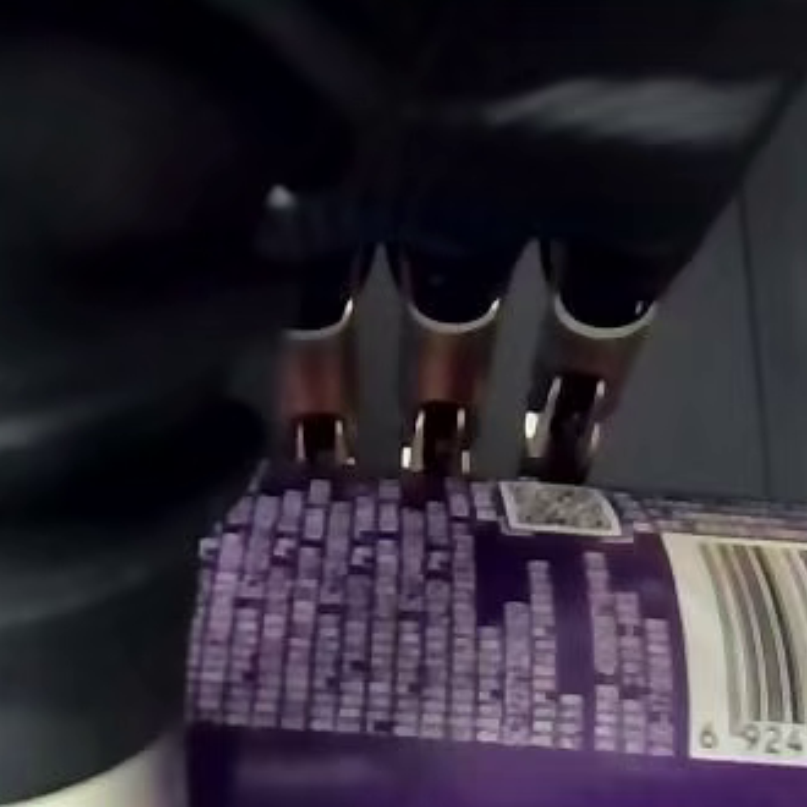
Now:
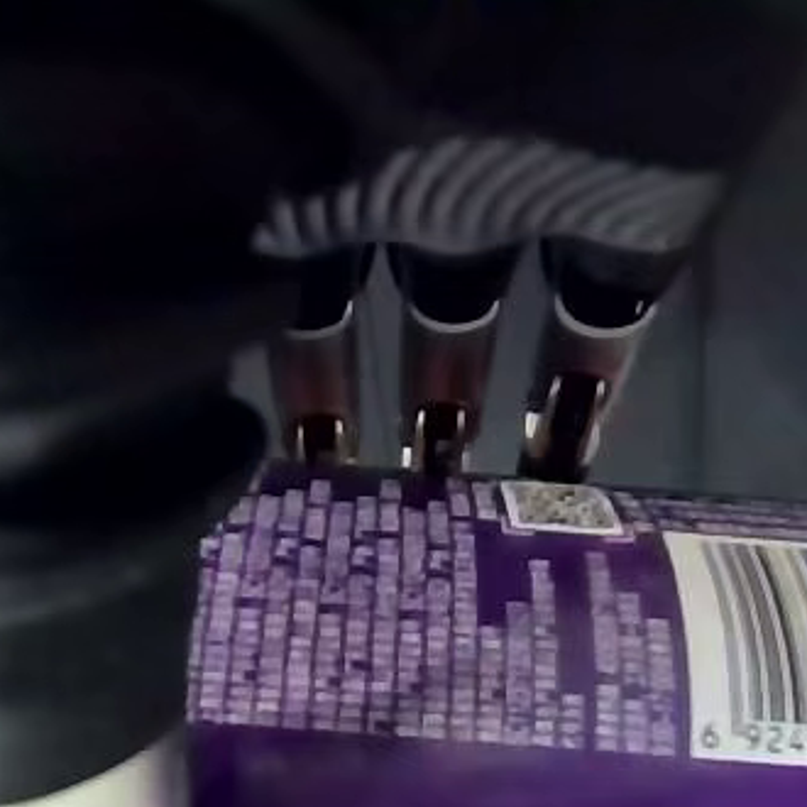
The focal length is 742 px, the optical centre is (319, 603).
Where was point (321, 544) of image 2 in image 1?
moved
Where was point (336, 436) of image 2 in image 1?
on the gripper
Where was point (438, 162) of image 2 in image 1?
on the gripper
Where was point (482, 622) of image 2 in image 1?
moved
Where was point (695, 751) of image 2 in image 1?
moved
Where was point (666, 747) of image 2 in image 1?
moved
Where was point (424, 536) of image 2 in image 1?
moved
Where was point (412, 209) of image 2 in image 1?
on the gripper
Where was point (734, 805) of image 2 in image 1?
moved
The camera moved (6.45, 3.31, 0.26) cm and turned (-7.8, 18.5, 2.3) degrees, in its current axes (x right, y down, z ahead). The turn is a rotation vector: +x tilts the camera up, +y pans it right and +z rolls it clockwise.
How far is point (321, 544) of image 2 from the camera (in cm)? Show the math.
Same point in image 1: it moved, so can't triangulate
Depth by eye ≈ 10.0 cm
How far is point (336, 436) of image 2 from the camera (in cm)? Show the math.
Same point in image 1: it moves with the camera, so can't triangulate
Depth by eye ≈ 14.8 cm
